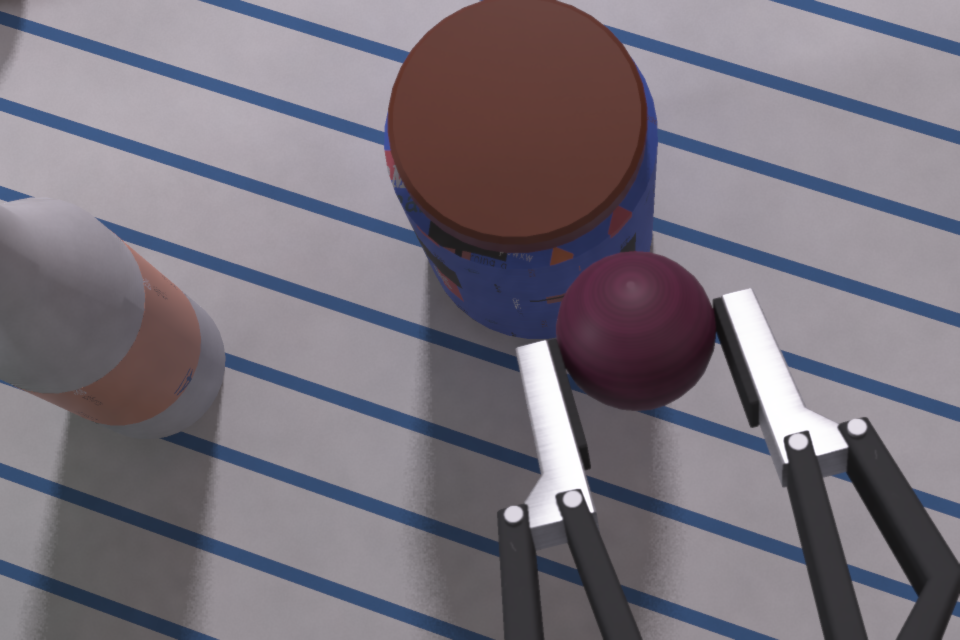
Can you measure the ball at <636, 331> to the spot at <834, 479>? ~9.2 in
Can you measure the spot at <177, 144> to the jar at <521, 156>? ~8.4 in
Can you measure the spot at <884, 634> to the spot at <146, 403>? ~11.1 in
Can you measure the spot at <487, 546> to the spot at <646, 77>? ~7.7 in
